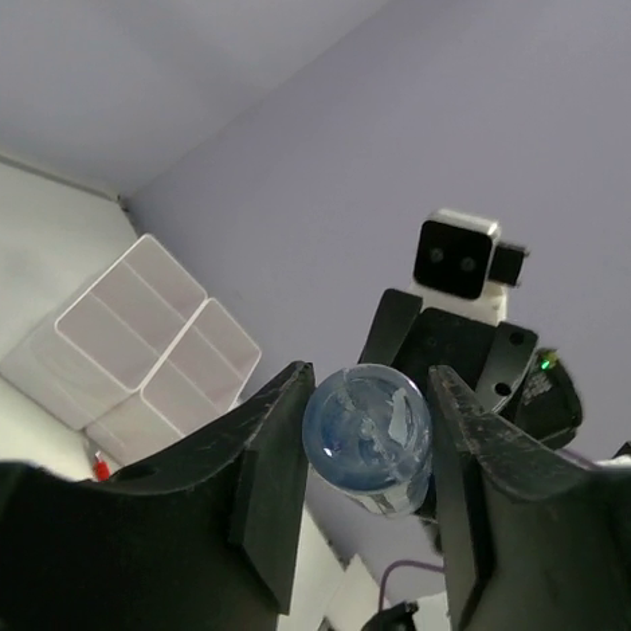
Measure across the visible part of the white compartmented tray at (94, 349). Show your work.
Physical span ≈ 19.7 cm
Opposite edges: (40, 404), (180, 264)
Span in pixels = √((180 - 40)² + (404 - 264)²) = 198 px
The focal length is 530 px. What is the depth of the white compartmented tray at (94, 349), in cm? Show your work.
Depth = focal length × physical span / span in pixels = 530 × 19.7 / 198 = 52.7 cm
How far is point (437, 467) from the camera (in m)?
0.124
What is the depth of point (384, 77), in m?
0.859
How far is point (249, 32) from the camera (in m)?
0.744
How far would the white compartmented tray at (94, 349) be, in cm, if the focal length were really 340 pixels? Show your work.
Depth = focal length × physical span / span in pixels = 340 × 19.7 / 198 = 33.8 cm
